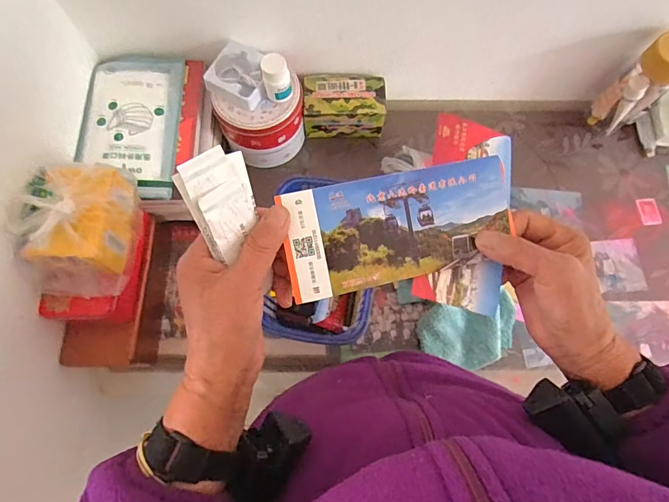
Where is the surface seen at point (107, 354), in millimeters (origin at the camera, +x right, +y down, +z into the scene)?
(-300, 137, 558)

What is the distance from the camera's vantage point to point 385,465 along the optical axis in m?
0.213

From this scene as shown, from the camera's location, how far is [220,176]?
0.261 m

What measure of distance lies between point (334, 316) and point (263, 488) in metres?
0.335

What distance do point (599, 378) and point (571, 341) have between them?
0.105 ft

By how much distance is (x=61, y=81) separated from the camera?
565mm

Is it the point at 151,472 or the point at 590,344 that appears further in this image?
the point at 590,344

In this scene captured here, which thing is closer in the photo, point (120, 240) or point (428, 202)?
point (428, 202)

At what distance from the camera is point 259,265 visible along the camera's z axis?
27.2cm

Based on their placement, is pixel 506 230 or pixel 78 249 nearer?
pixel 506 230

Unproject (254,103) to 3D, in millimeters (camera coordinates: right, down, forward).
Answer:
(-115, -212, 609)

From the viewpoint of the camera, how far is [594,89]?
73.7 cm

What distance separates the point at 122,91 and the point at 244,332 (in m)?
0.521

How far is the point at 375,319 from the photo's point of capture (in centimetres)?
64.7

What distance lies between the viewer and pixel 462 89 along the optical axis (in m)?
0.857

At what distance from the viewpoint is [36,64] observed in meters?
0.525

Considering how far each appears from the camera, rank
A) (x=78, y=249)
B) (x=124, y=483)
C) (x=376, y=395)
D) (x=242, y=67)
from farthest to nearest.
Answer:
(x=242, y=67)
(x=78, y=249)
(x=376, y=395)
(x=124, y=483)

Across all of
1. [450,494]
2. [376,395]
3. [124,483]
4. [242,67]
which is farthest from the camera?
[242,67]

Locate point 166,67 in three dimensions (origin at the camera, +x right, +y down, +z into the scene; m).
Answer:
(-0.256, -0.281, 0.645)

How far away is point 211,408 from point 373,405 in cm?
13.4

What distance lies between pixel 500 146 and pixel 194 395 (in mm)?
317

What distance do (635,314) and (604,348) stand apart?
46.0cm

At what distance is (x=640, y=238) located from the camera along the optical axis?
2.318 feet
